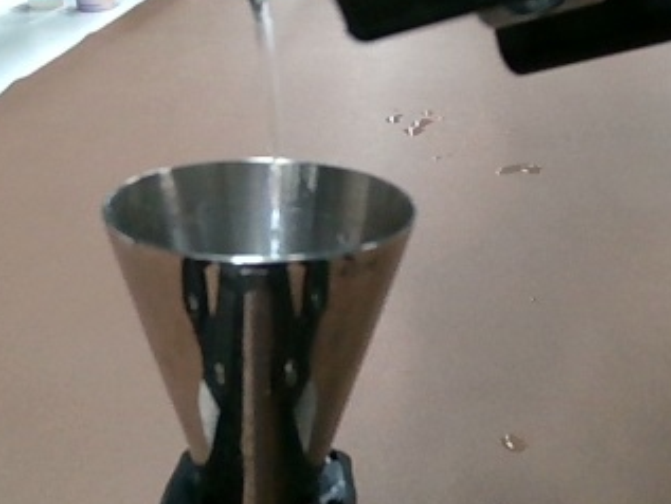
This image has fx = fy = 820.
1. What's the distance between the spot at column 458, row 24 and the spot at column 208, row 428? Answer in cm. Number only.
94.6
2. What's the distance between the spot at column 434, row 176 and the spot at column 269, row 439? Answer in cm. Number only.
47.6
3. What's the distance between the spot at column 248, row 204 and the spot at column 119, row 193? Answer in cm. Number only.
2.5
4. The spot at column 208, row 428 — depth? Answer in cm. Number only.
12.5
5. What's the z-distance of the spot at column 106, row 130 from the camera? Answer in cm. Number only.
67.1
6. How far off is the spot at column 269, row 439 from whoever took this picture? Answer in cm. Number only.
12.4
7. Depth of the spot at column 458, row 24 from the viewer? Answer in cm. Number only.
100.3
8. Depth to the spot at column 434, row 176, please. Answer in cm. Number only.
58.5
